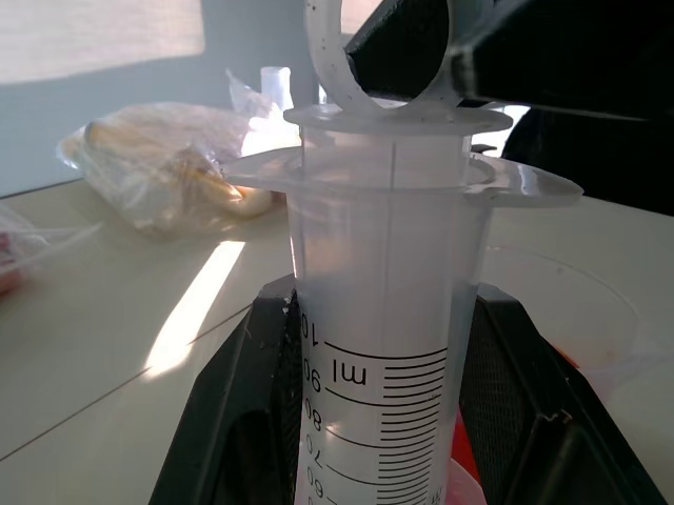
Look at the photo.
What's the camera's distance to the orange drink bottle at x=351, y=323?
No orange drink bottle in this image.
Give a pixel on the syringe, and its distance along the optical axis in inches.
x=383, y=347, 2.9 inches
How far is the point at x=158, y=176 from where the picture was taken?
17.8 inches.
